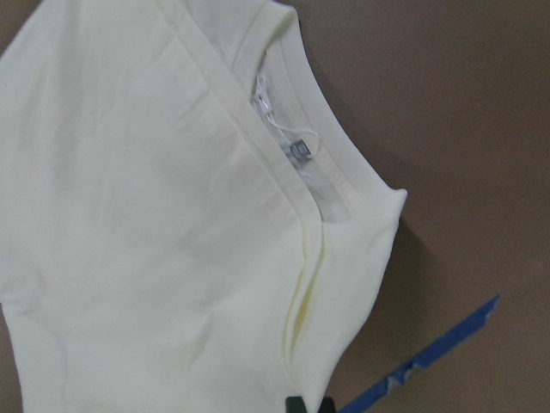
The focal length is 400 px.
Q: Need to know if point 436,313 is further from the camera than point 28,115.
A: No.
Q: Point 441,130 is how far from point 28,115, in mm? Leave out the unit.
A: 355
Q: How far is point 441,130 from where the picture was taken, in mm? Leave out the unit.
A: 264
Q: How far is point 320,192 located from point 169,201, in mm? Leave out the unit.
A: 126
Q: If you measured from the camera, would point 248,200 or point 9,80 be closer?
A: point 248,200
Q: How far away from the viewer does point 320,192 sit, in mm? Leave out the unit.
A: 284
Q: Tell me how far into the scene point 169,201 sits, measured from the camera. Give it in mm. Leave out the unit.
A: 325
